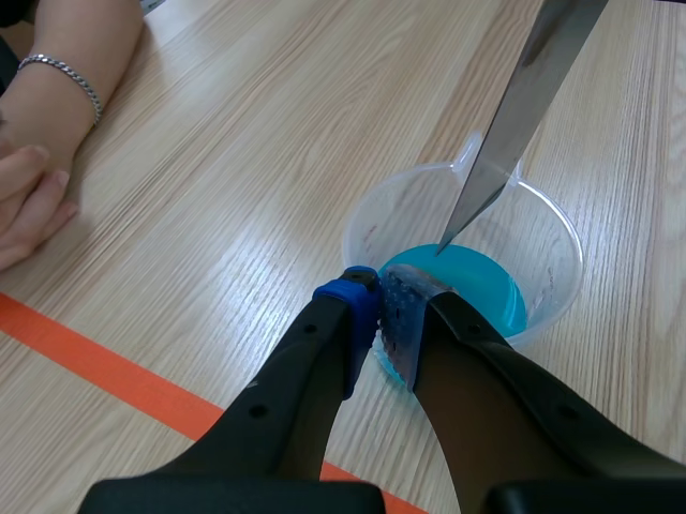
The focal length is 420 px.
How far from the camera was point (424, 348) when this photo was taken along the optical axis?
3.76 inches

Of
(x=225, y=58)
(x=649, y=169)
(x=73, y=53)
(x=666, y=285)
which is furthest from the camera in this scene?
(x=225, y=58)

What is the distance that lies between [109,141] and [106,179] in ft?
0.16

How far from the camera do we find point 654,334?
0.23 metres

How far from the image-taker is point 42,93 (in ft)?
1.08

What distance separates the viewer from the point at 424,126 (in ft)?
1.12

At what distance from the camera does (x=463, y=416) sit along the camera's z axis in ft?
0.28

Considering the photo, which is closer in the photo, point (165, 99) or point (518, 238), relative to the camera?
point (518, 238)

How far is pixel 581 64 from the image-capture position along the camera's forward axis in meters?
0.37

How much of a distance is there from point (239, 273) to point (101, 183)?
0.521 ft

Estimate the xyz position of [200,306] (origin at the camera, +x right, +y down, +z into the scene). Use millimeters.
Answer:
(-91, 26, 263)

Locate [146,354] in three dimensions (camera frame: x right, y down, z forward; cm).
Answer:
(-11.8, 5.3, 24.7)

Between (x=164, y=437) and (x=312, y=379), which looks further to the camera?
(x=164, y=437)

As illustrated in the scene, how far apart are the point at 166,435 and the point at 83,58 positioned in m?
0.34

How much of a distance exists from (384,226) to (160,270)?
16.4 cm

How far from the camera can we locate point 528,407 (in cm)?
6.5

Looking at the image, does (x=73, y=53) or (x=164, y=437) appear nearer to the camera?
(x=164, y=437)

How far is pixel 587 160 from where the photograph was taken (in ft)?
1.00

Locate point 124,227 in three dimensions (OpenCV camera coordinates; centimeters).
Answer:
(-16.2, -2.8, 30.7)

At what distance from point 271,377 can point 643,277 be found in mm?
259

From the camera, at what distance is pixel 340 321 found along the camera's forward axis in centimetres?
9.5

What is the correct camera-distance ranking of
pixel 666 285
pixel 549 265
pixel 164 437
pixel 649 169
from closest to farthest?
pixel 549 265 → pixel 164 437 → pixel 666 285 → pixel 649 169

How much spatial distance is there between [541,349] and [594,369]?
0.03 meters
